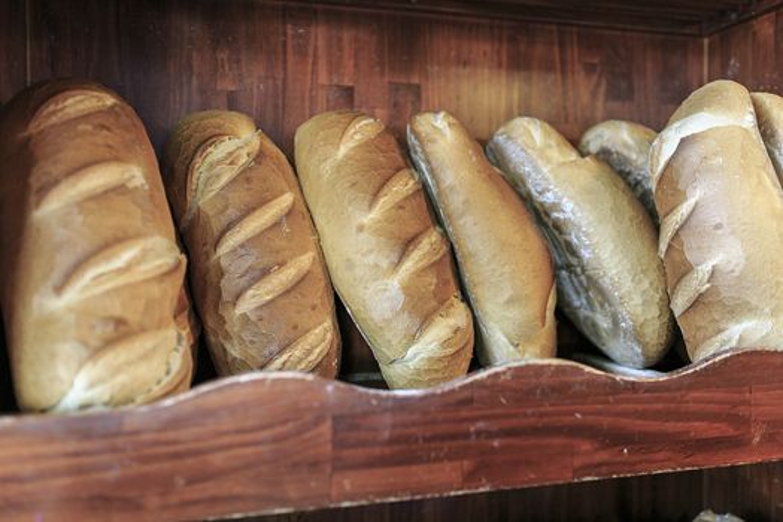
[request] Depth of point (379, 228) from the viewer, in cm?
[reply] ~108.2 cm.
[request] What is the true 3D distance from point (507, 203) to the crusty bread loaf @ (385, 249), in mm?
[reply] ~148 mm.
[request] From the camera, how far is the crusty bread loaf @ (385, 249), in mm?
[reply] ~1078 mm.
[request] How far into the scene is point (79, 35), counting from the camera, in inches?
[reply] ~46.7 in.
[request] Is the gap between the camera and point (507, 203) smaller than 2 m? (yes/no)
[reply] Yes.
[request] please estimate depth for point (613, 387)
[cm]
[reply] ~100.5 cm.
